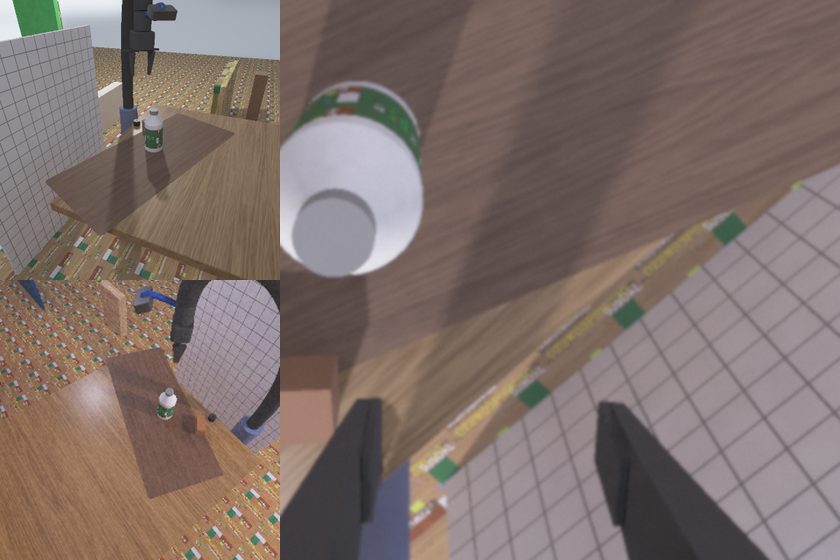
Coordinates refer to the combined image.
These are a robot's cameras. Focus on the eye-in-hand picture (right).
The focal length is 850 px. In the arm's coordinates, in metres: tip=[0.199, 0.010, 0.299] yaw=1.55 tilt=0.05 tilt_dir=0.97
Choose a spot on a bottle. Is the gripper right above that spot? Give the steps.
Bottle: pixel (346, 181)
Going straight down, the gripper lands at: (443, 144)
Error right in the image ≈ -0.041 m
Error up in the image ≈ 0.016 m (as if seen from straight overhead; perspective puts the point's pixel below the landing spot)
Image right, in the arm's axes = (cos(yaw), sin(yaw)) = (cos(1.55), sin(1.55)) = (0.021, 1.000)
Image up, in the arm's axes = (-sin(yaw), cos(yaw)) = (-1.000, 0.021)
Move = error right * image right + error up * image up = -0.041 * (0.021, 1.000) + 0.016 * (-1.000, 0.021) = (-0.017, -0.041) m
New position = tip + move = (0.199, 0.010) + (-0.017, -0.041) = (0.182, -0.031) m
Length of the move = sqrt((-0.017)^2 + (-0.041)^2) = 0.044 m
Lined up (within 0.02 m)? 0.044 >= 0.02, so no
